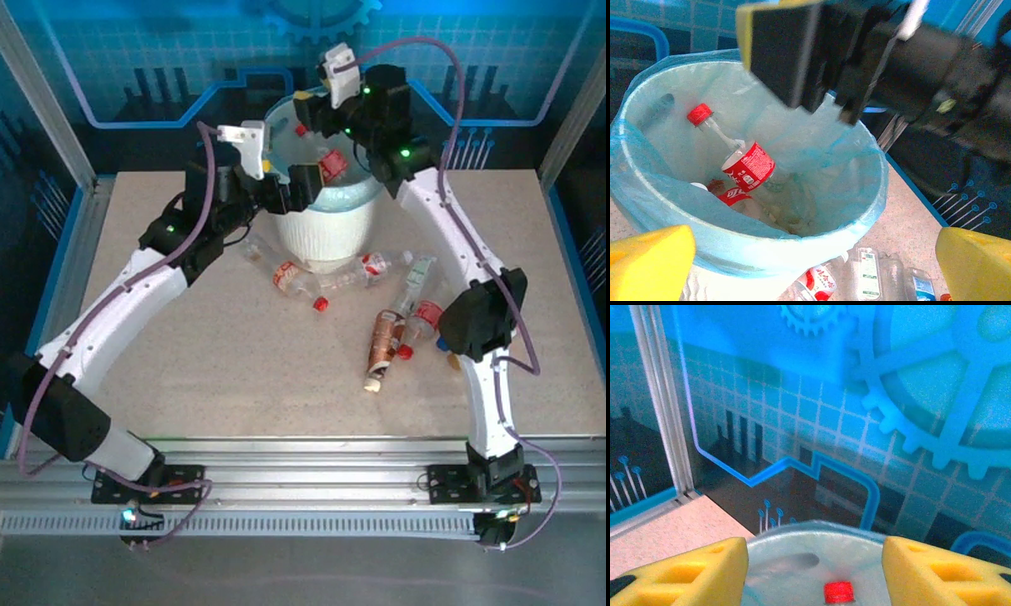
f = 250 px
**Question:** What's the distance to the red cap at (838,591) from the camera position? Roughly is fine.
**Answer:** approximately 24 cm

**Question:** What's the distance to pixel (905,531) from the camera position? Roughly is fine.
**Answer:** approximately 33 cm

**Question:** What's the distance to pixel (809,378) from the camera position? Roughly is fine.
**Answer:** approximately 34 cm

**Question:** What's the distance to pixel (805,446) from the camera position? Roughly is fine.
**Answer:** approximately 39 cm

